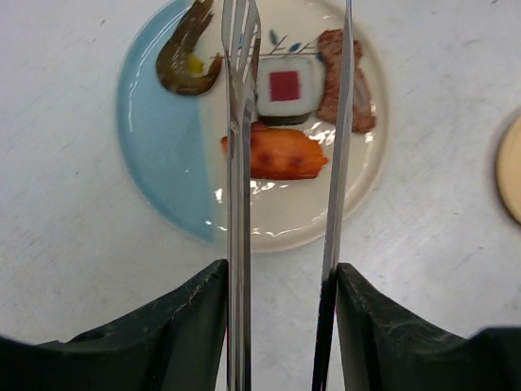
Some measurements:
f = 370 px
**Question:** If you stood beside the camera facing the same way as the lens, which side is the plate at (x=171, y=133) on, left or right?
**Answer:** left

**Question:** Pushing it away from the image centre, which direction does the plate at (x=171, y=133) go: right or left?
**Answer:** left

